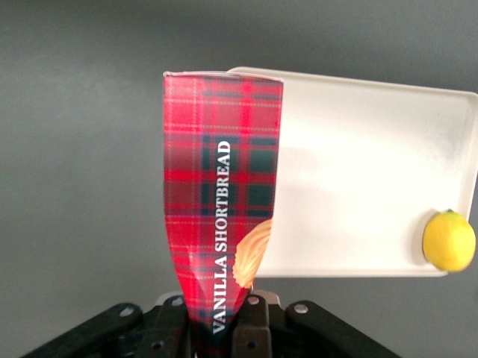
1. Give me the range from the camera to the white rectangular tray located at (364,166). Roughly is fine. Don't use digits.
Thirty-nine centimetres
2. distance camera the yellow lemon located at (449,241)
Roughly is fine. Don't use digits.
Thirty-nine centimetres
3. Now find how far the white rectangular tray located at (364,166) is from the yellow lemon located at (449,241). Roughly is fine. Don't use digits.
Fifteen centimetres
